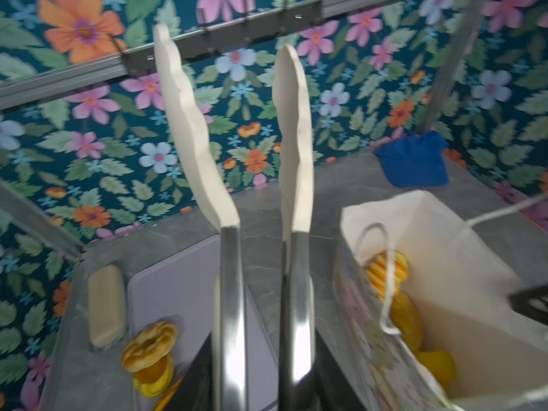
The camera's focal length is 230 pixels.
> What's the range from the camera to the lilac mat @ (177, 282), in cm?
Roughly 56cm.
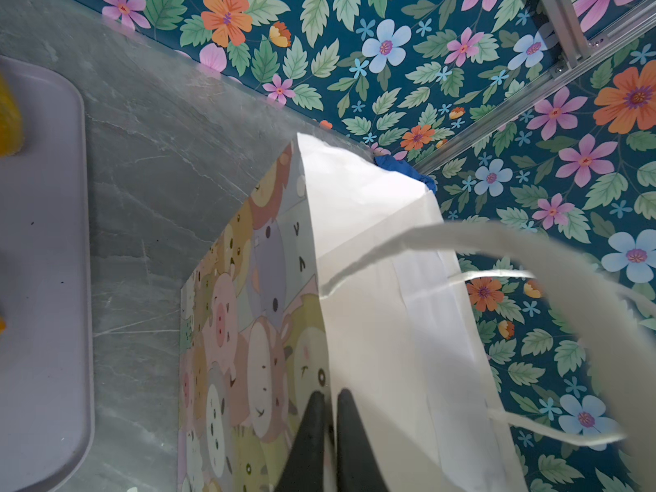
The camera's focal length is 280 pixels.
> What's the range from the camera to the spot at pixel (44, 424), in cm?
Roughly 23cm.
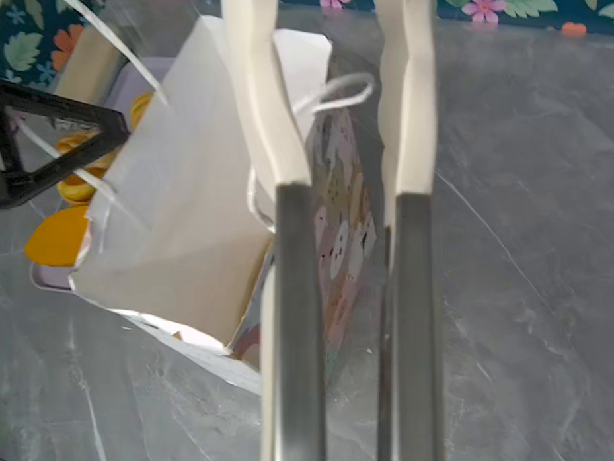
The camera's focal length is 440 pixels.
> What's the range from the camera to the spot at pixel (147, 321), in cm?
Roughly 25cm.
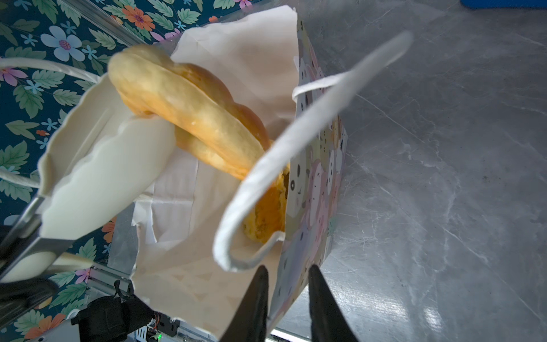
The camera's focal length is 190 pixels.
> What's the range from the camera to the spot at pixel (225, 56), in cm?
Roughly 18cm.
